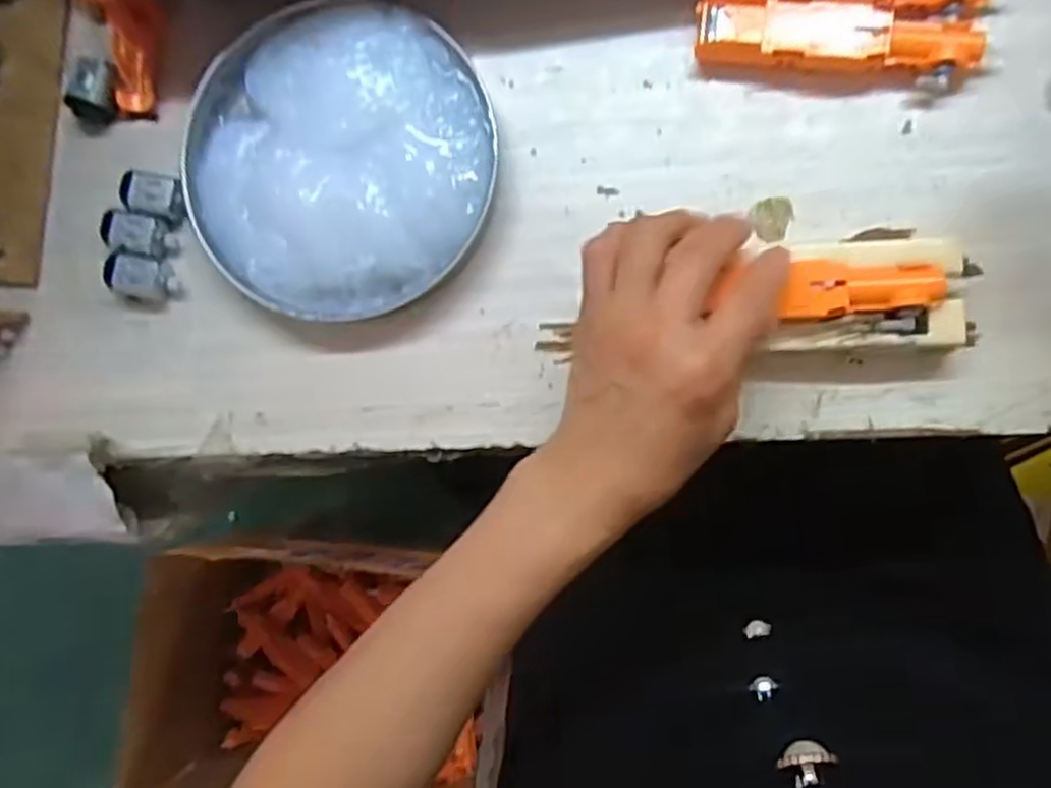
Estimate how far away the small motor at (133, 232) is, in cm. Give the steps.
Edge pixels: (99, 228), (175, 241)
Actual span ≈ 3.7 cm
Apparent span = √((175 − 99)² + (241 − 228)²) = 77 px
Focal length ≈ 780 px
Depth = focal length × actual span ÷ apparent span = 780 × 3.7 ÷ 77 = 37.5 cm
